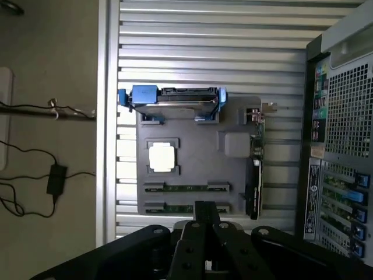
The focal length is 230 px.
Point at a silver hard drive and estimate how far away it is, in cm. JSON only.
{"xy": [171, 96], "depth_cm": 25.0}
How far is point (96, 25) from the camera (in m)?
1.26
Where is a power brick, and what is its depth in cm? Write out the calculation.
Pixel: (57, 178)
Edges: (53, 196), (59, 165)
Apparent span = √((59 − 53)² + (196 − 165)²) = 32 px
Real span ≈ 17.9 cm
Depth = focal length × real span / apparent span = 230 × 17.9 / 32 = 128.7 cm
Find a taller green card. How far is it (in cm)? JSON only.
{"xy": [255, 180], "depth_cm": 32.7}
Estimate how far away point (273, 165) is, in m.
0.41
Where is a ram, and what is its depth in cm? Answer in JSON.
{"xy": [185, 188], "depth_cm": 39.9}
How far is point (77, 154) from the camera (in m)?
1.27
